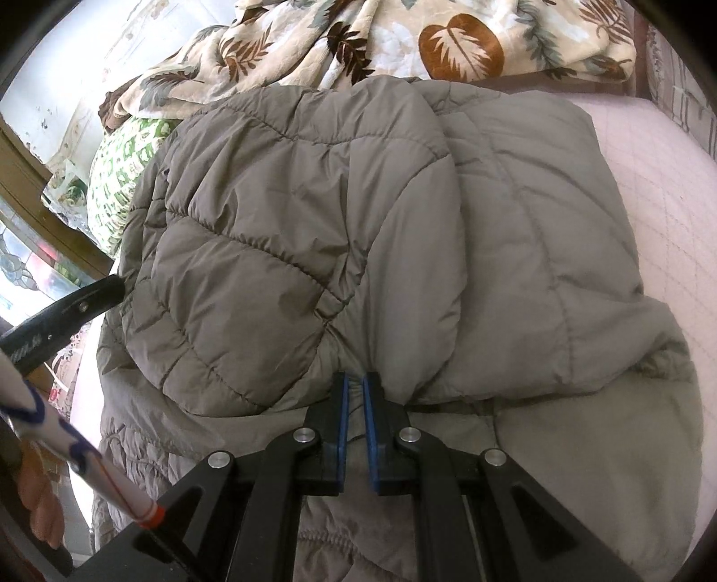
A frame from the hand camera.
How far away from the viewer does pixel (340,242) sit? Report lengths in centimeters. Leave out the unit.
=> 10.3
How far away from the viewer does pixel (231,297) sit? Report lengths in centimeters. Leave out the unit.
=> 9.6
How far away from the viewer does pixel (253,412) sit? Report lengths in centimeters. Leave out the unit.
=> 10.3
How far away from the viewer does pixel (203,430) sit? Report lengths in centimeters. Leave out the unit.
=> 9.9
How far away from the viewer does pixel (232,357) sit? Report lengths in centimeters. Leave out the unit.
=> 9.5
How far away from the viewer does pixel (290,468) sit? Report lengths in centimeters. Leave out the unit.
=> 6.2
